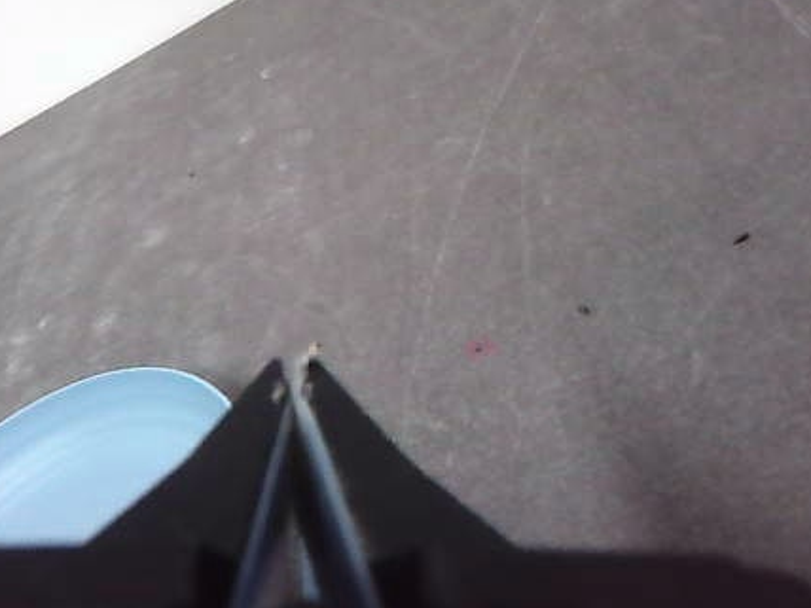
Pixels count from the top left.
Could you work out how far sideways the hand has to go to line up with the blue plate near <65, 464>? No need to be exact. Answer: Maybe 9 centimeters to the left.
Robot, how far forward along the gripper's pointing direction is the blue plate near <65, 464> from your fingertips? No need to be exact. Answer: 18 centimeters along the approach axis.
